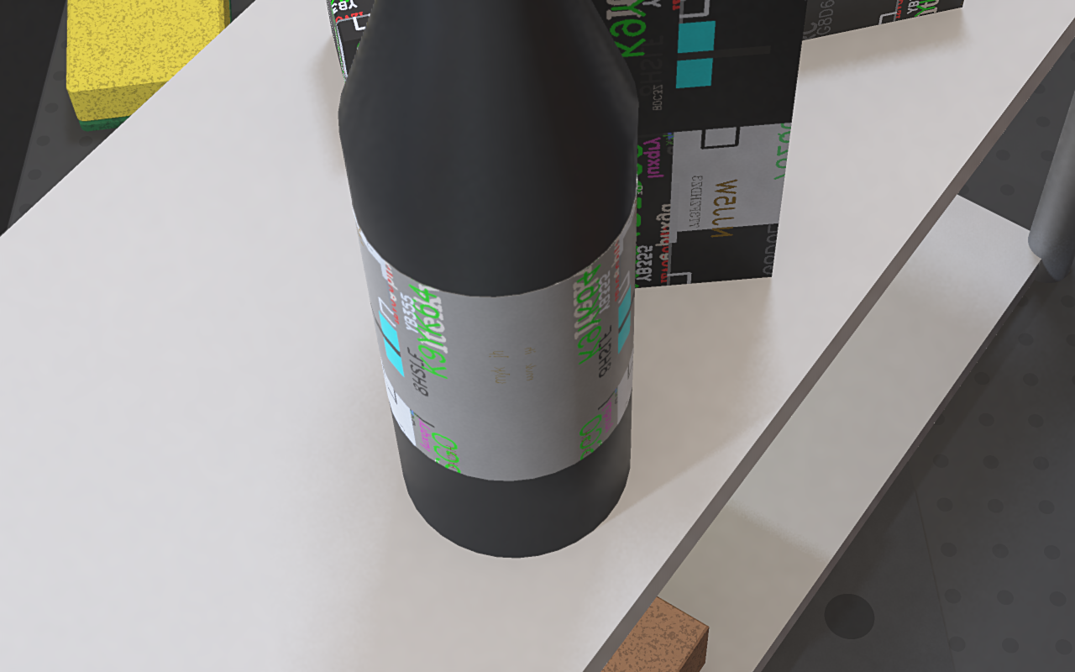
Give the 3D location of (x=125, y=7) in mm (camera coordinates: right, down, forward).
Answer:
(-184, -147, 818)

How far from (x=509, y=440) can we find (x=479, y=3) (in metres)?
0.126

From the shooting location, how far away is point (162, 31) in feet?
2.657

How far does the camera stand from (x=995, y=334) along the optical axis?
2.431 feet

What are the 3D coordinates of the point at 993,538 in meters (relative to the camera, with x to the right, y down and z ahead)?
(0.172, 0.076, 0.691)

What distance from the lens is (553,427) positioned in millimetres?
414

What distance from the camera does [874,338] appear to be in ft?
2.381

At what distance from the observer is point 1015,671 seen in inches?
26.03

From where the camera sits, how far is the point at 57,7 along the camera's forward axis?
1.907 metres

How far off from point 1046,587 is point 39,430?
38.0cm

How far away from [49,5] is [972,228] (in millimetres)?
1376

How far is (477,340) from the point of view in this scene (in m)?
0.381

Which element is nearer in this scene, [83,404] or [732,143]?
[732,143]

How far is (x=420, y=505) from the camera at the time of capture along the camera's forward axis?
1.526 feet

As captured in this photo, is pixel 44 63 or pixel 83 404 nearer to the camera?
pixel 83 404

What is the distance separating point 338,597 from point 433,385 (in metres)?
0.083

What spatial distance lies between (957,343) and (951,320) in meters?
0.011

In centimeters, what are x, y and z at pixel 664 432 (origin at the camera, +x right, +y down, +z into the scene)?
(3.4, 2.5, 48.2)

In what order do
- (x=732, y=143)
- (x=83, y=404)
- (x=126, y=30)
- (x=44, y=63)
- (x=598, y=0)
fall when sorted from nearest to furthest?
1. (x=598, y=0)
2. (x=732, y=143)
3. (x=83, y=404)
4. (x=126, y=30)
5. (x=44, y=63)

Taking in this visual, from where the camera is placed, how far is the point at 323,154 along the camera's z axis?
0.538m

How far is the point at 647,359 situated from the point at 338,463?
0.088 meters

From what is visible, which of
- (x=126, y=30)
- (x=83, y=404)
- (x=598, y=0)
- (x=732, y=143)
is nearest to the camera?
(x=598, y=0)

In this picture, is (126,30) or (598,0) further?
(126,30)
